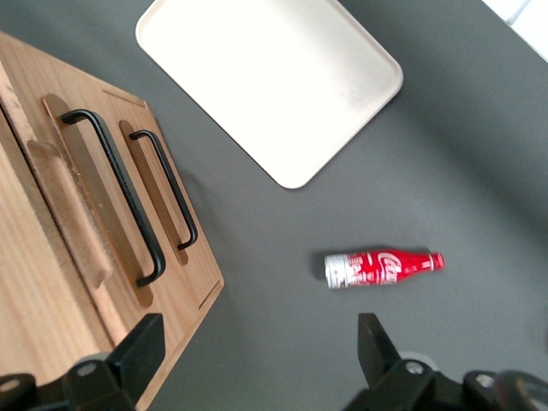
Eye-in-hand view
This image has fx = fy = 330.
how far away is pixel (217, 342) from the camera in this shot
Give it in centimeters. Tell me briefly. 60.7 cm.
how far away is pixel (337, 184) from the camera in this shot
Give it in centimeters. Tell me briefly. 55.9 cm.
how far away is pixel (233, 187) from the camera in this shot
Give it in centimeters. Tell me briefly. 57.1 cm.
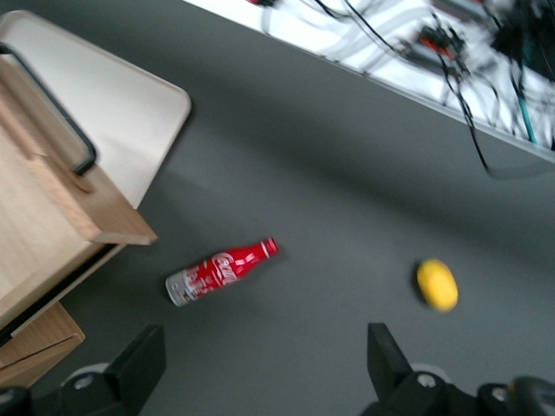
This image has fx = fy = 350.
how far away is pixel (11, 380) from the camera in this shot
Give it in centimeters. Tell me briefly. 44.9 cm.
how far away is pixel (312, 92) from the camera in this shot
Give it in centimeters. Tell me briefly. 62.7 cm.
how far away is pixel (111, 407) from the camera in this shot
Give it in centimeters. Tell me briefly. 8.1 cm.
